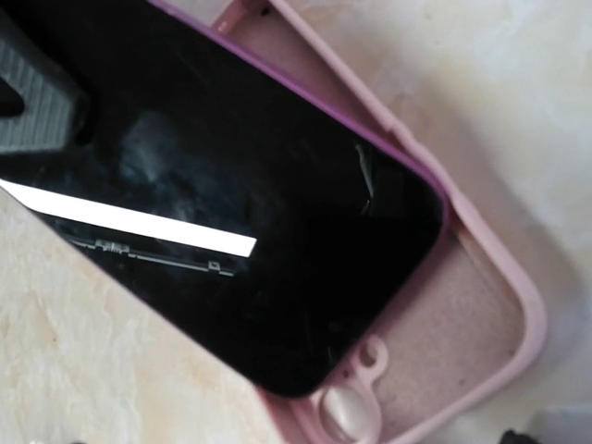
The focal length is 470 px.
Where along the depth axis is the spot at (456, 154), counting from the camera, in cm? Approximately 11.4 cm.
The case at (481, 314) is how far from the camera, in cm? 10.5 cm.
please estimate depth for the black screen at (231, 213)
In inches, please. Its depth is about 4.4 in.
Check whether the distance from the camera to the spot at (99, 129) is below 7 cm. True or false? False
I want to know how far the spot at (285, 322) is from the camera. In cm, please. It's 11.6 cm away.
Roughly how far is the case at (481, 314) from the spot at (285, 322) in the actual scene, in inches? About 1.9 in, straight-line.
